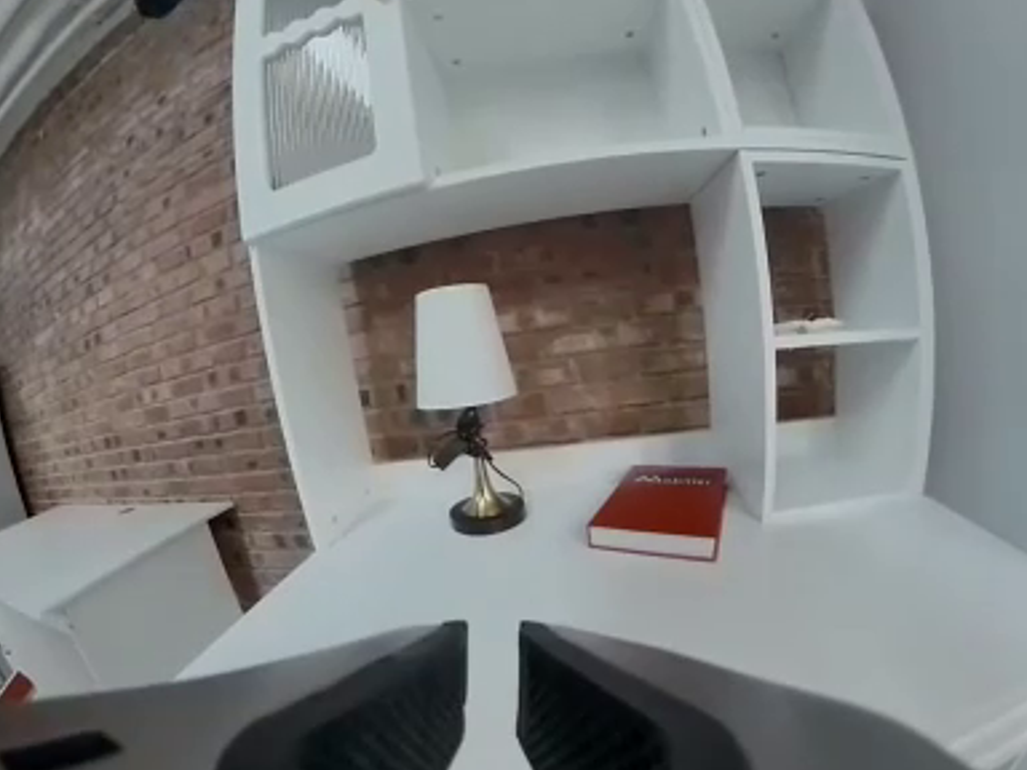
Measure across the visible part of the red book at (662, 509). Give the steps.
True size ≈ 16.6 cm
Edges: (603, 503), (720, 516)
Size in the image = √((720 - 603)² + (516 - 503)²) = 118 px
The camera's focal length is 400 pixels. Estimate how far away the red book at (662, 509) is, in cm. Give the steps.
Depth = focal length · true size / size in the image = 400 · 16.6 / 118 = 56.3 cm
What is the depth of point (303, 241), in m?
0.590
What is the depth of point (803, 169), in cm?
41.5
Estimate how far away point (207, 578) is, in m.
0.913
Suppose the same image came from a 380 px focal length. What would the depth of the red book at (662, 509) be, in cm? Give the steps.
Depth = focal length · true size / size in the image = 380 · 16.6 / 118 = 53.5 cm
